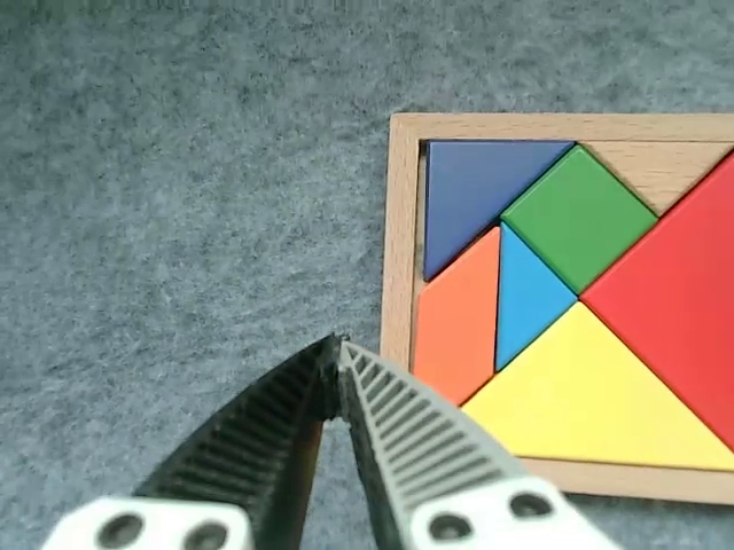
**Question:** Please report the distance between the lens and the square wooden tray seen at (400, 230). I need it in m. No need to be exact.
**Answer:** 0.17 m

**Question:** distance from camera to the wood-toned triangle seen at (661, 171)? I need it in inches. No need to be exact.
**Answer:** 6 in

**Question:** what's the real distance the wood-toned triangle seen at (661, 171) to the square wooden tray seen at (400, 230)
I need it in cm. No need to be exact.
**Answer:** 8 cm

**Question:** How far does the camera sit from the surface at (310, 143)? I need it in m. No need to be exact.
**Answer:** 0.19 m

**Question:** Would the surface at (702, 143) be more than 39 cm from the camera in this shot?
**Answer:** nope

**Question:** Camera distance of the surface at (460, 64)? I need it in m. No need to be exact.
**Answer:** 0.19 m

